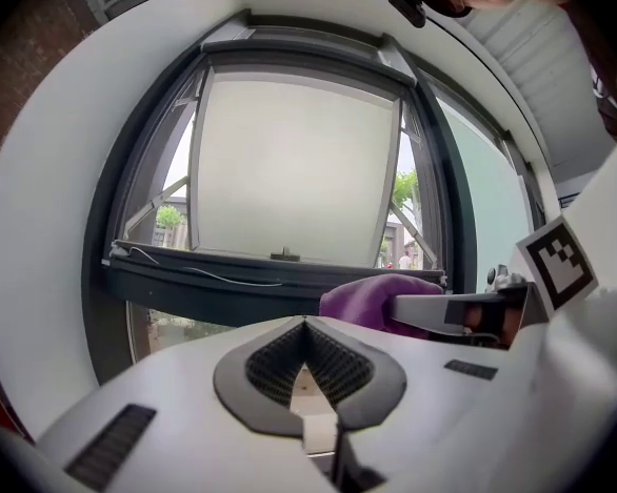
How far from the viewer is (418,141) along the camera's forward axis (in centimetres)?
41.8

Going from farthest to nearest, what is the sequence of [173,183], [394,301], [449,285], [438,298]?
[173,183] → [449,285] → [394,301] → [438,298]

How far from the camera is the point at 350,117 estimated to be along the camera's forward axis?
0.509 meters

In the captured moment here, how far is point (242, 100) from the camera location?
1.454 feet

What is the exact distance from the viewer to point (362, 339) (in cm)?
7.6

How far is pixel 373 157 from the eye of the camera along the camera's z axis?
0.563 meters

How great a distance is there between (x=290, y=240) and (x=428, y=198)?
1.630 ft

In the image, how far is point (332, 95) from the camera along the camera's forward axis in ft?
1.559

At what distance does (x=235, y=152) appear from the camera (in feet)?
1.650

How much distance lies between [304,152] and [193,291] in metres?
0.555

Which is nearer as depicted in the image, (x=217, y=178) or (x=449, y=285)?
(x=449, y=285)

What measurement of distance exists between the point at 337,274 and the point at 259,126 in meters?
0.584

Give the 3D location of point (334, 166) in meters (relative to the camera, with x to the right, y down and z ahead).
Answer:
(0.099, -0.304, 0.560)

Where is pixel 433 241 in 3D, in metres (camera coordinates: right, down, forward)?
(0.346, -0.012, 0.378)

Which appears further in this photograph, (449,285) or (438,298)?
(449,285)

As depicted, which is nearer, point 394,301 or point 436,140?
point 394,301

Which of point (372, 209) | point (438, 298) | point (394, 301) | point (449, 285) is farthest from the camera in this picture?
point (372, 209)

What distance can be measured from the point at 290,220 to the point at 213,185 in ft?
1.073

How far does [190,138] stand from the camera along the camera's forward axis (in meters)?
0.429

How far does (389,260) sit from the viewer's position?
63.6 centimetres

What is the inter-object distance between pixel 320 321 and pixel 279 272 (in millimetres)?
165

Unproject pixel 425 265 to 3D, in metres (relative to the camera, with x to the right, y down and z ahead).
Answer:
(0.358, 0.060, 0.424)

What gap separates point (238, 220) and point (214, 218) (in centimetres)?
10.0
